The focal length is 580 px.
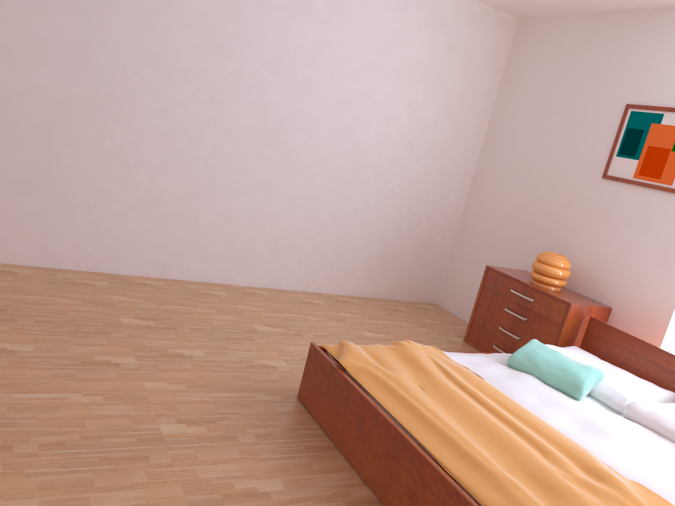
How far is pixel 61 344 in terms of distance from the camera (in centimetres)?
282

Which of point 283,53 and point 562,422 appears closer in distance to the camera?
point 562,422

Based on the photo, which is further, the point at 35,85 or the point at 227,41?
the point at 227,41

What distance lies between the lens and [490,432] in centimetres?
225

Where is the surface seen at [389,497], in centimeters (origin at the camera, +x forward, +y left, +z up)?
(216, -19, -90)

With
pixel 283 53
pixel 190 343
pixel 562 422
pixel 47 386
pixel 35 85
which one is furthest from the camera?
pixel 283 53

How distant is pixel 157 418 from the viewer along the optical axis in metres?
2.39

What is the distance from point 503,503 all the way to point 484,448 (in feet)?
1.08

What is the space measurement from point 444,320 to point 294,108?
84.6 inches

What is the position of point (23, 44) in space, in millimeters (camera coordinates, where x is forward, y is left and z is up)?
(3420, 1838, 1221)

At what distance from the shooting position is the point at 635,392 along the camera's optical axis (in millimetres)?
3033

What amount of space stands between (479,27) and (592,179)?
162 centimetres

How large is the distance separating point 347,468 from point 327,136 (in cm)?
274

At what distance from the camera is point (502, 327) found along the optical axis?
4.19 meters

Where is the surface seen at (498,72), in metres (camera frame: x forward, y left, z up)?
(5.03, -1.38, 1.55)

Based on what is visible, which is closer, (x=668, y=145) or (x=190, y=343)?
(x=190, y=343)

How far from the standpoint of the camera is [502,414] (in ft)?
7.93

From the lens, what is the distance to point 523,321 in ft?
13.2

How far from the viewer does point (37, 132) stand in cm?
358

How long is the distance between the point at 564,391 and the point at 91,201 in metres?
3.08

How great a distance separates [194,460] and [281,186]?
2583mm

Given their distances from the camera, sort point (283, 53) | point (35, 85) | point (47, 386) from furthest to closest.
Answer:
point (283, 53) > point (35, 85) > point (47, 386)

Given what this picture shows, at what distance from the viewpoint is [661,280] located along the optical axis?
3.64m
